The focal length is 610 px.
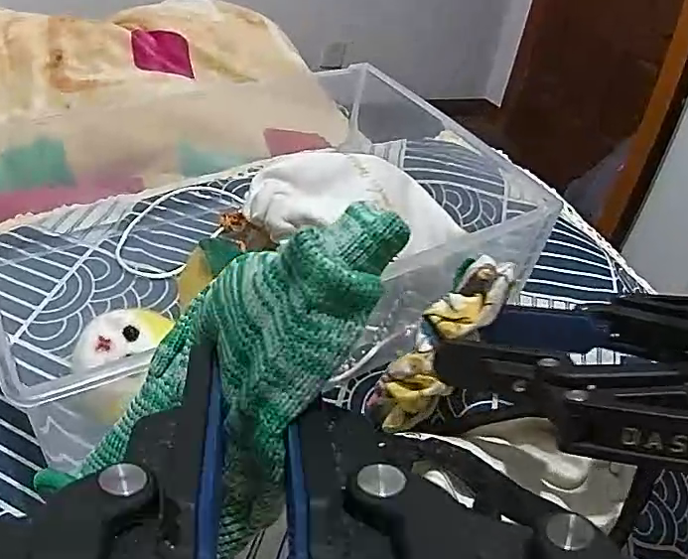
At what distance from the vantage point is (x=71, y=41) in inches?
26.82

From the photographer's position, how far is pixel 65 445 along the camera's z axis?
18.6 cm

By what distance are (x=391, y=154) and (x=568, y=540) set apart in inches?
12.73

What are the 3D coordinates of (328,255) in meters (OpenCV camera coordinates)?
(-0.003, -0.004, 0.101)

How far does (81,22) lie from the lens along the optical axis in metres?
0.708

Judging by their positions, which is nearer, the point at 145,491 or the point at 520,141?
the point at 145,491

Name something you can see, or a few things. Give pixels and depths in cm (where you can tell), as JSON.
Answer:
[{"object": "green knitted glove", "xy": [290, 323], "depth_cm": 10.2}, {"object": "white hat", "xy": [354, 189]}, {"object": "patterned cloth", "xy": [464, 308], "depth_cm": 24.2}, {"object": "clear plastic box", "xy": [17, 283]}, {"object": "yellow plush toy", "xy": [121, 338], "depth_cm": 22.2}]

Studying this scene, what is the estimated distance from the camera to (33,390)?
0.523ft

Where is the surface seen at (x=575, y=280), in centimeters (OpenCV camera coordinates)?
(14.4, 0.3, 36.2)

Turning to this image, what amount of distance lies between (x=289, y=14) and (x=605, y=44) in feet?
3.825

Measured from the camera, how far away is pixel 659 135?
4.284ft

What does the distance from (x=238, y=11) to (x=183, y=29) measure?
0.142 metres

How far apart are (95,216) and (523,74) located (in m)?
2.350

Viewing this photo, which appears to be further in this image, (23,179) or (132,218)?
(132,218)

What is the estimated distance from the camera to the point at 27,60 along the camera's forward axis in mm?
632

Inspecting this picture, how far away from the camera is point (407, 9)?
2.011m

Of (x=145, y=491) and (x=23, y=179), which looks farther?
(x=23, y=179)

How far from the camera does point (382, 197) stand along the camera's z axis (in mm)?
309
